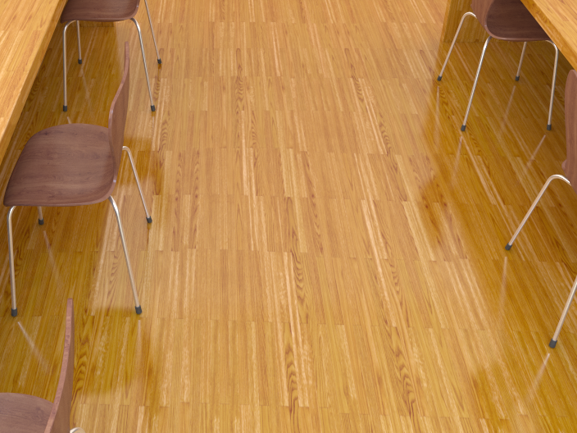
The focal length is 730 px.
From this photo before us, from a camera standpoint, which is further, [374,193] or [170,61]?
[170,61]

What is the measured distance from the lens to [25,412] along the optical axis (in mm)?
1425

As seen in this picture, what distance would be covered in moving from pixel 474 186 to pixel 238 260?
951 millimetres

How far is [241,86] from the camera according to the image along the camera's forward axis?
318 cm

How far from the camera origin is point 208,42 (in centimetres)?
349

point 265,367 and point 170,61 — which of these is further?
point 170,61

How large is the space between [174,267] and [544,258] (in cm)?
120

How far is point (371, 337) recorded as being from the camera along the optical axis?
212 centimetres

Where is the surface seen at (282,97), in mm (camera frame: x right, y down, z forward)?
(-27, -511, 3116)

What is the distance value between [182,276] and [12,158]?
3.02ft

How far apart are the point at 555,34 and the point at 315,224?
3.29 feet

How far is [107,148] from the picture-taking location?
213 centimetres

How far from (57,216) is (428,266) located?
1.25m

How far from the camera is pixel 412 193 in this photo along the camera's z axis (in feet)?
8.67

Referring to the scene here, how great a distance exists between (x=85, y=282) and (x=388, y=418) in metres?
0.99

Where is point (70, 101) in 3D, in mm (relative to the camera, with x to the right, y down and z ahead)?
(-920, -485, 3025)

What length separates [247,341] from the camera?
2086mm

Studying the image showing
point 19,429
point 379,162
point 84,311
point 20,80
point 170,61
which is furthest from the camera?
point 170,61

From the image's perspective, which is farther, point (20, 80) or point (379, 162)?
point (379, 162)

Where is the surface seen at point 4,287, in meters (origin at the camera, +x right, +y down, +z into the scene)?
(-0.86, 0.22, 2.20)

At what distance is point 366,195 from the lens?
8.61 ft

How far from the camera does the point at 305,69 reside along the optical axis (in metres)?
3.32

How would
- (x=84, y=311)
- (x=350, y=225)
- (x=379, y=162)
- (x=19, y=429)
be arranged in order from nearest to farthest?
1. (x=19, y=429)
2. (x=84, y=311)
3. (x=350, y=225)
4. (x=379, y=162)
